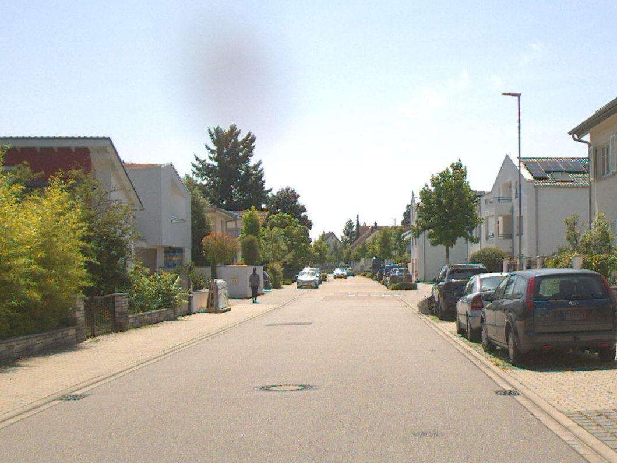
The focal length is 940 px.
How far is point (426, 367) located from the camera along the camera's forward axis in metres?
15.9

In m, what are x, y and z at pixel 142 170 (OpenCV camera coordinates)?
(-8.81, -3.10, 51.63)

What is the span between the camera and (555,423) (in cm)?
979

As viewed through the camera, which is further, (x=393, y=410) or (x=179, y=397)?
(x=179, y=397)

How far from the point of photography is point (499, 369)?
15.1 metres

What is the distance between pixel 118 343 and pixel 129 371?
5.95 metres

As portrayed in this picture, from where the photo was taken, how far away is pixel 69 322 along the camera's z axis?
69.3ft

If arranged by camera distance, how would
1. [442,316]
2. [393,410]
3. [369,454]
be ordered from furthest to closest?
[442,316] → [393,410] → [369,454]

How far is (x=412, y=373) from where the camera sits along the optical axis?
48.9 feet

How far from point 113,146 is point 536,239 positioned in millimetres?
41257

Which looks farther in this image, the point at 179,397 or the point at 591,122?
the point at 591,122

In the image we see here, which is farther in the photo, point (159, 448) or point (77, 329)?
point (77, 329)

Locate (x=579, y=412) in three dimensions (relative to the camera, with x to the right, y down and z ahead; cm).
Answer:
(302, 193, 1024)

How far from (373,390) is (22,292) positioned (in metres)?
7.77

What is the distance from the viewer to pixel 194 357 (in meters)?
18.8

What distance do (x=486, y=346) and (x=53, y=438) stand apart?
33.1ft

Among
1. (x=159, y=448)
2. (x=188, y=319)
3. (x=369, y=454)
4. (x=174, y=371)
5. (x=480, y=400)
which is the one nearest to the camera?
(x=369, y=454)

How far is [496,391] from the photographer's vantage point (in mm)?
12496

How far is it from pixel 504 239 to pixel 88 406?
68.7 metres

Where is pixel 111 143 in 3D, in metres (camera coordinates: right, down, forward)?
(-7.63, -3.25, 37.81)

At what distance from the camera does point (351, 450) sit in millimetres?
8299

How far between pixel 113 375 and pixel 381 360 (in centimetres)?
476

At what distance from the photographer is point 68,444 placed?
9.10 metres
